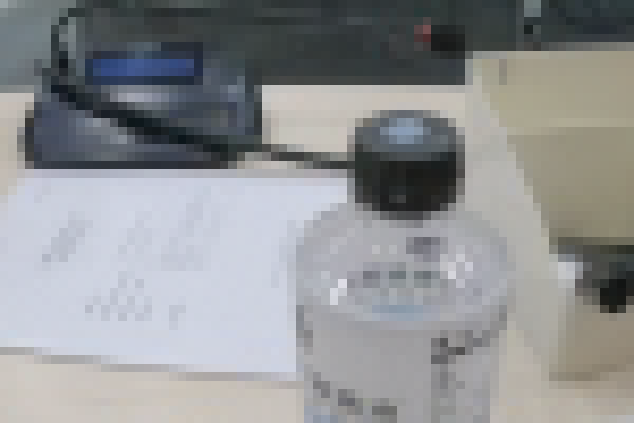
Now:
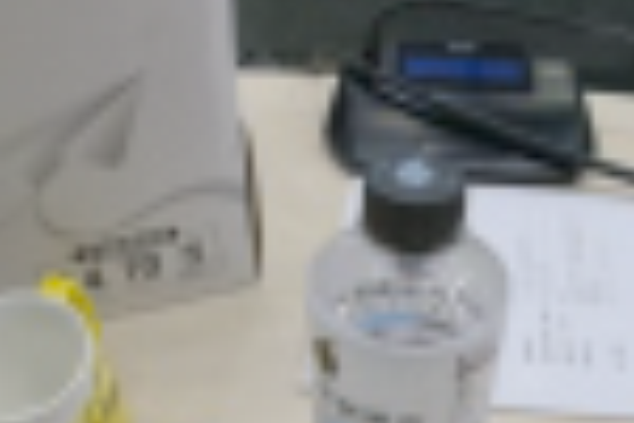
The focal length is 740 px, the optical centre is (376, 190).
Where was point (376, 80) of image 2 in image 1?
[65, 84]
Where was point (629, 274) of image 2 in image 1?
[235, 243]
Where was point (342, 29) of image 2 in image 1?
hidden
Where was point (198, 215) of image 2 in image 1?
out of view
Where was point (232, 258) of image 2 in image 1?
out of view
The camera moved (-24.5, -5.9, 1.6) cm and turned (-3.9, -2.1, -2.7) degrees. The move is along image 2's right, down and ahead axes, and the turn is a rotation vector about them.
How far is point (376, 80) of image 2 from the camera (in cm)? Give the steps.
Match in image 1: (65, 84)
Lens distortion: too large to triangulate
Depth ≈ 58.7 cm
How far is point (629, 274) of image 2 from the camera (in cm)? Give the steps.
Match in image 1: (235, 243)
Lens distortion: too large to triangulate
Depth ≈ 47.2 cm
